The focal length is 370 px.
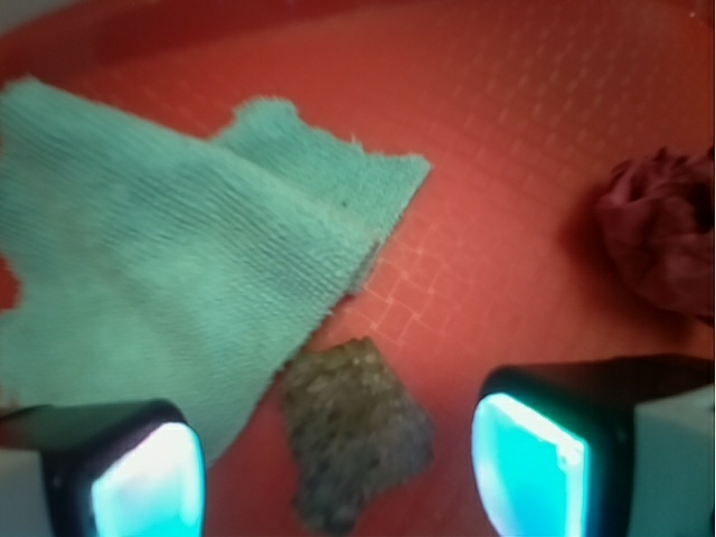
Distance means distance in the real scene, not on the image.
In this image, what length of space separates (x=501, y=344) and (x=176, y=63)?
6.67 inches

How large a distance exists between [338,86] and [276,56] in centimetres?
2.9

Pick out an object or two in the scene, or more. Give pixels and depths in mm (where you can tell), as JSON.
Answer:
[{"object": "bright red wrinkly ball", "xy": [661, 231]}, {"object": "rock", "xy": [357, 431], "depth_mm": 127}, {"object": "teal cloth", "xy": [169, 269], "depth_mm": 132}]

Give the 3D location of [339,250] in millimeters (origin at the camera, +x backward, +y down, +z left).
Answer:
(-130, -8, 0)

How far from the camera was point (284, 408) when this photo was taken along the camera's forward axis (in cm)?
12.8

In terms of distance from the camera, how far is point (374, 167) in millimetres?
141

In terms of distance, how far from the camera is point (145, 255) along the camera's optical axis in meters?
0.13

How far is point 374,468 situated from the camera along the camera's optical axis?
12.5 centimetres

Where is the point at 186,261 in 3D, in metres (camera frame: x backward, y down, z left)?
(-0.132, -0.005, 0.055)

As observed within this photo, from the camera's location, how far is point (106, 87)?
14.4cm

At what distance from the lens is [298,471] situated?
0.13m

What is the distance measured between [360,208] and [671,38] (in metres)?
0.18

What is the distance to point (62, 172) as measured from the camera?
0.444 ft

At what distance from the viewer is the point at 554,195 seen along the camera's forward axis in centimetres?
14.0

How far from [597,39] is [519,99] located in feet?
0.17
